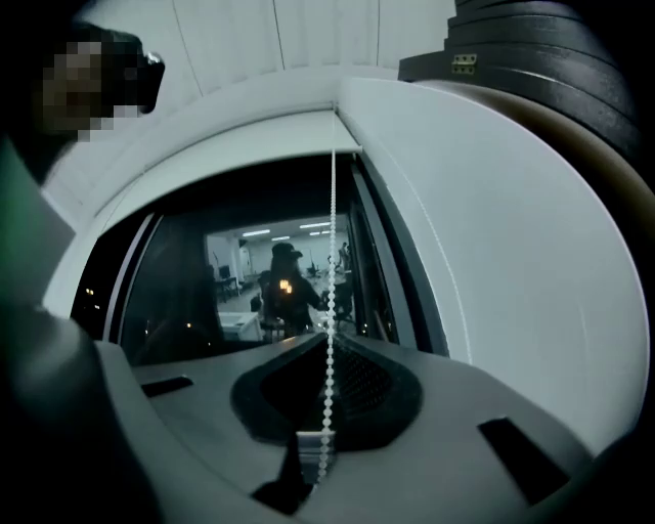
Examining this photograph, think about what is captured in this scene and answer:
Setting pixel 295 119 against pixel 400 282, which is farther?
pixel 295 119

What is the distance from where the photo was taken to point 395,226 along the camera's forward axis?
311 millimetres

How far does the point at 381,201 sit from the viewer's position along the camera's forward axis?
356 mm

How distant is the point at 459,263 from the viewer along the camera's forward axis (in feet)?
0.570

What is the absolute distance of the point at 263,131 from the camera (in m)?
0.654

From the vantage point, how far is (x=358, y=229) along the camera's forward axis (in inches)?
14.51

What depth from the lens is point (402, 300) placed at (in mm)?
261

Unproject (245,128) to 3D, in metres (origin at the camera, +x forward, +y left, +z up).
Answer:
(0.735, 0.529, 0.835)

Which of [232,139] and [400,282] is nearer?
[400,282]

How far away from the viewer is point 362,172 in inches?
17.57

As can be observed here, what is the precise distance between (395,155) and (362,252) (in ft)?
0.786

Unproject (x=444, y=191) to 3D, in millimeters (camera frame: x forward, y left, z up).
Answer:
(183, -169, 98)

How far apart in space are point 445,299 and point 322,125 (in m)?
0.897

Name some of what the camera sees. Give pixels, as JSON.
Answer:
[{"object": "glass", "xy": [255, 276]}]

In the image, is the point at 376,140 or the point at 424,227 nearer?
the point at 424,227

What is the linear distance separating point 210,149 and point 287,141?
19.06 inches

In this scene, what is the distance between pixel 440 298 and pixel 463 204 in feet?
0.486

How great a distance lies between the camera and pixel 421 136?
19.8 cm
